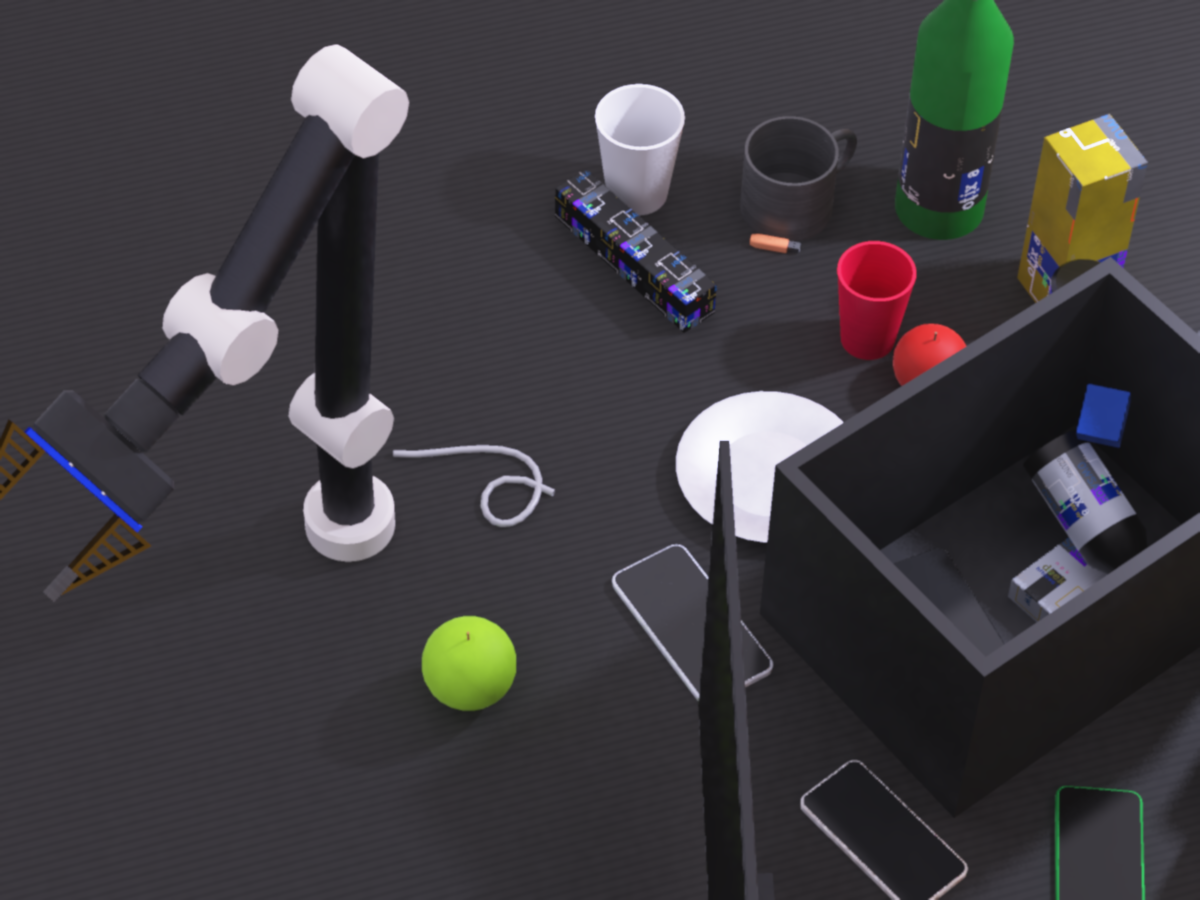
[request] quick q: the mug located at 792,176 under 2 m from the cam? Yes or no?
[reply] No
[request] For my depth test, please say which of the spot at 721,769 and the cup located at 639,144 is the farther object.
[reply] cup located at 639,144
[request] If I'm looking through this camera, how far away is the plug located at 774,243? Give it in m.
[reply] 2.96
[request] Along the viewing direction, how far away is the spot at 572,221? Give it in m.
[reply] 2.96
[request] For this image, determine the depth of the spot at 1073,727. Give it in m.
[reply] 2.63
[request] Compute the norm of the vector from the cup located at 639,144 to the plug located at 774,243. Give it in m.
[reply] 0.17
